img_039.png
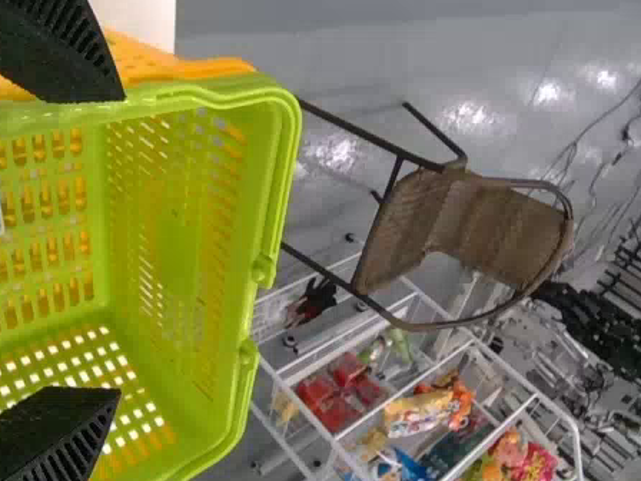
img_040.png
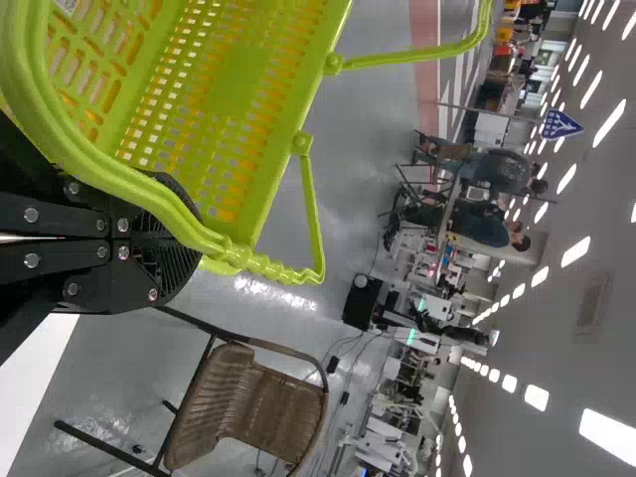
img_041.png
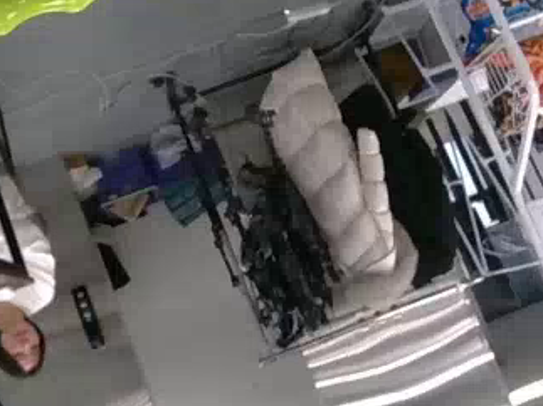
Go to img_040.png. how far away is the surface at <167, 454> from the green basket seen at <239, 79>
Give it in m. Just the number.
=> 1.27
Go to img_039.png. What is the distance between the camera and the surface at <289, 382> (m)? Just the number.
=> 1.81
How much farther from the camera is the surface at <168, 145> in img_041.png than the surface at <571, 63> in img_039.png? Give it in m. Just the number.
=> 1.36
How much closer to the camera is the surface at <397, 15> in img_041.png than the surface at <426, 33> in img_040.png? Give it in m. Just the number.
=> 0.58
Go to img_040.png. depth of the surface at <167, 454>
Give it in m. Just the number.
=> 1.23
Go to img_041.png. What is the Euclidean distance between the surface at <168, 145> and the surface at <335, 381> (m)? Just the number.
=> 1.75
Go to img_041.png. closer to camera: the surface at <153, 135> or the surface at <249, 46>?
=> surface at <249, 46>
